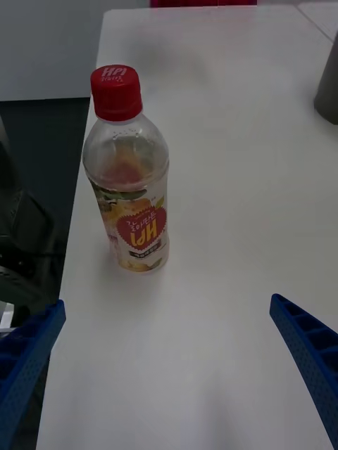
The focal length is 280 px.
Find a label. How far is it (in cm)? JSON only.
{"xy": [137, 232], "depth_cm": 24.4}
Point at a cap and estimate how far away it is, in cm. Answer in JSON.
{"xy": [116, 93], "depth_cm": 16.3}
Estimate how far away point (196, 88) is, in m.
0.556
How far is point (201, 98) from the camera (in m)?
0.535
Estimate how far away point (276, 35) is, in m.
0.725
